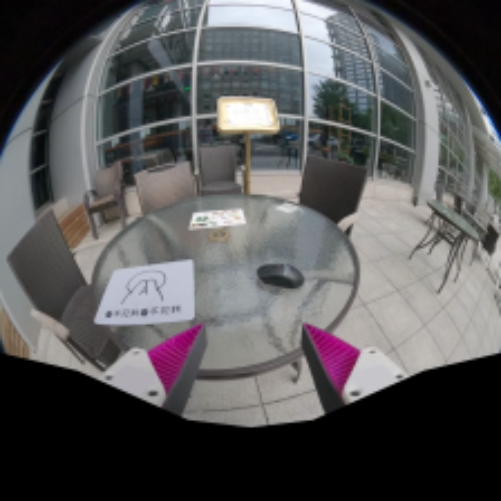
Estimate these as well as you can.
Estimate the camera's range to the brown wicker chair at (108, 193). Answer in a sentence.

The brown wicker chair at (108, 193) lies at roughly 234.7 cm from the camera.

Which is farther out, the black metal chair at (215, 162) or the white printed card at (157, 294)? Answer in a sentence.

Seen from the camera, of the black metal chair at (215, 162) and the white printed card at (157, 294) the further one is the black metal chair.

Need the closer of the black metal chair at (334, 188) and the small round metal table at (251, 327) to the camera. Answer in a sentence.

Looking at the black metal chair at (334, 188) and the small round metal table at (251, 327), the camera sits closer to the small round metal table.

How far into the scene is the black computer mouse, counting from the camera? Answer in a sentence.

The z-distance from the camera to the black computer mouse is 45.5 cm.

